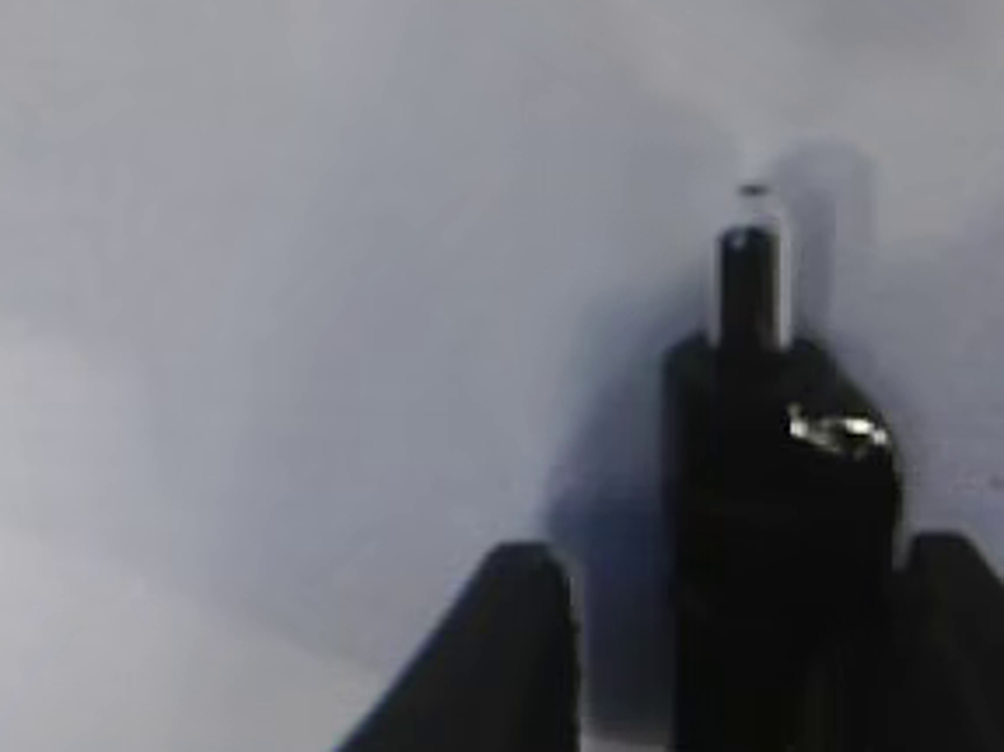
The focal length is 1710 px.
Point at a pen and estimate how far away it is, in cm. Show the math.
Position in the image: (781, 473)
Edge pixels: (676, 661), (862, 661)
Span in pixels = 862 − 676 = 186 px
Real span ≈ 1.3 cm
Depth = focal length × real span ÷ span in pixels = 1710 × 1.3 ÷ 186 = 12.0 cm
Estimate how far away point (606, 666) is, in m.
0.127
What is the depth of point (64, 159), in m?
0.115
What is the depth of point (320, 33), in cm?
11.2
